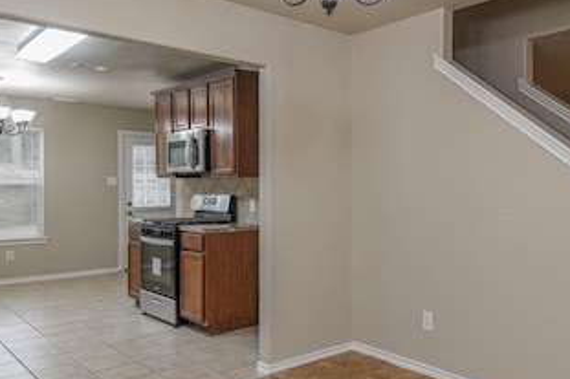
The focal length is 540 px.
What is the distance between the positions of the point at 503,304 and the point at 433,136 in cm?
115

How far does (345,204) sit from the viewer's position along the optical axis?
4.03 meters

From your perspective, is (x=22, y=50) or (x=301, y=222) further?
(x=22, y=50)

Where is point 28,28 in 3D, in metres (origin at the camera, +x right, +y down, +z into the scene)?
(-1.89, -1.20, 4.38)

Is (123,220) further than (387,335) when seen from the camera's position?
Yes

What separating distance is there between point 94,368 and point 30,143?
184 inches

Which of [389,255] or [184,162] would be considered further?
[184,162]

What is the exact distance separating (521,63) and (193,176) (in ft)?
11.4

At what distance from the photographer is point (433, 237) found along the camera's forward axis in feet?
11.4

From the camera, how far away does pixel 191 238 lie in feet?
15.7

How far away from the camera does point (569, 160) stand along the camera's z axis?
2722 mm

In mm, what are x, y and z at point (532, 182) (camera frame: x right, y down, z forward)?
(1396, -40, 2892)

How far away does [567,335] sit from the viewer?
107 inches

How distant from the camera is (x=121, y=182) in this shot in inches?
329

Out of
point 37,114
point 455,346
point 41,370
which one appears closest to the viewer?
point 455,346

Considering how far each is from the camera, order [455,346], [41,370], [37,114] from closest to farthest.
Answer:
[455,346], [41,370], [37,114]

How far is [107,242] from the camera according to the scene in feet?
27.0

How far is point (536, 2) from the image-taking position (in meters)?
3.81

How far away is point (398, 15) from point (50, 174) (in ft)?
19.0

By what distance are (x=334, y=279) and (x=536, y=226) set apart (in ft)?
5.16

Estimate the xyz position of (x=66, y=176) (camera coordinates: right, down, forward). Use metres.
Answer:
(-2.94, -0.16, 7.90)

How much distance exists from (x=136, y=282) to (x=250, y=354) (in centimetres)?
236

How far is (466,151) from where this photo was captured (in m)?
3.25
